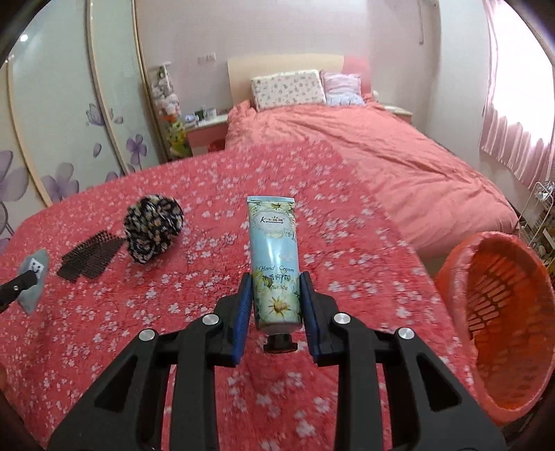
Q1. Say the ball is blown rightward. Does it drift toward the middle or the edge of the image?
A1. The middle.

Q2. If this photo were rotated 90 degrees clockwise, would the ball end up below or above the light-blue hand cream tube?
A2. Above.

